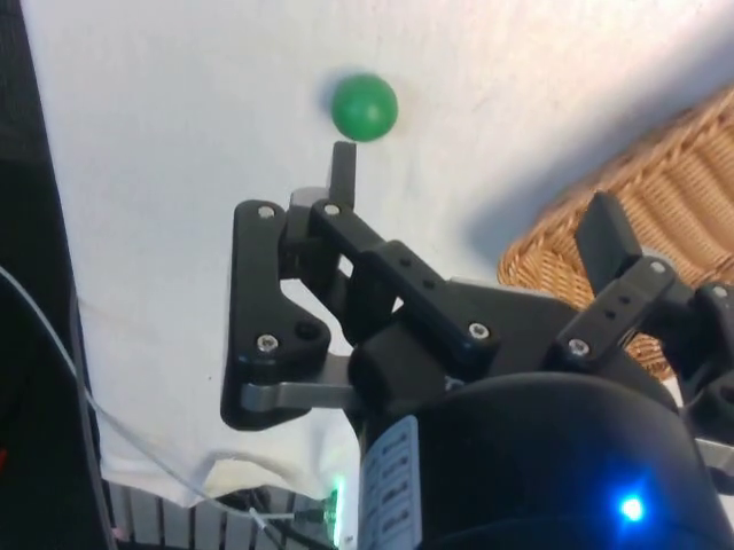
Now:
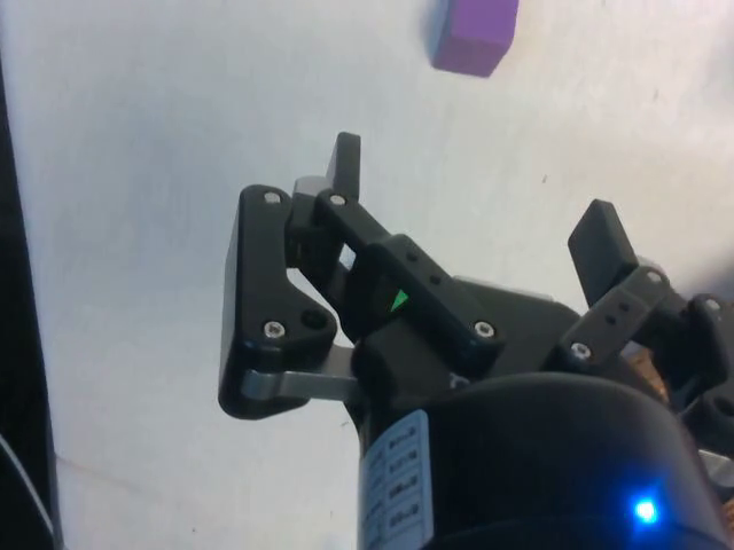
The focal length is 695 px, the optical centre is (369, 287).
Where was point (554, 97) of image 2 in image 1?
out of view
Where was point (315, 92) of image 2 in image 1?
out of view
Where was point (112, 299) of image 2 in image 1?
[113, 133]
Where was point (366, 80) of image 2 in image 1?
out of view
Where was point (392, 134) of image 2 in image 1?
out of view
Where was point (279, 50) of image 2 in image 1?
out of view
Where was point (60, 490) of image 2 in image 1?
[84, 341]
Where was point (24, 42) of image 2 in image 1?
out of view
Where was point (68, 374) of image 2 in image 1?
[81, 215]
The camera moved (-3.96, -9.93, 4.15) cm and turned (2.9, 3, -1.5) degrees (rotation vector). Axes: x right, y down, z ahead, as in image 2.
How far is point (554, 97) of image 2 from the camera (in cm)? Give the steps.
In image 1: out of view, so can't triangulate
Depth ≈ 36.3 cm
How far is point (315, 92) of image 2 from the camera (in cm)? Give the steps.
In image 1: out of view, so can't triangulate
Depth ≈ 36.4 cm
